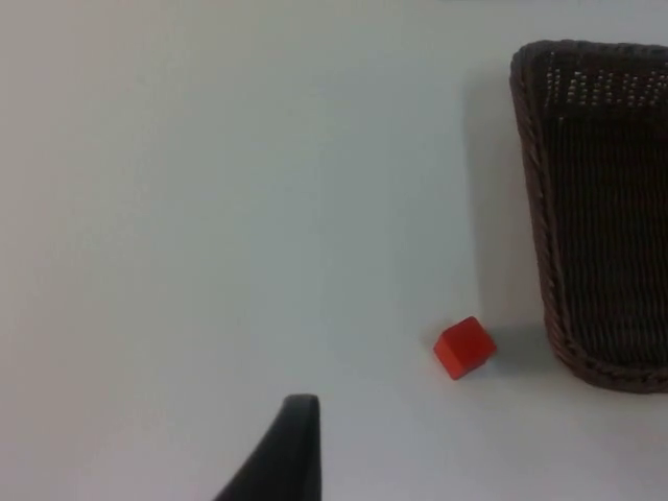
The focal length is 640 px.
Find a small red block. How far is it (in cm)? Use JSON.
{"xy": [464, 344], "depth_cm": 43.2}
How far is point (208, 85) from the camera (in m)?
0.56
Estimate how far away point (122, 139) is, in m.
0.53
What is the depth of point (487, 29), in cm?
62.8
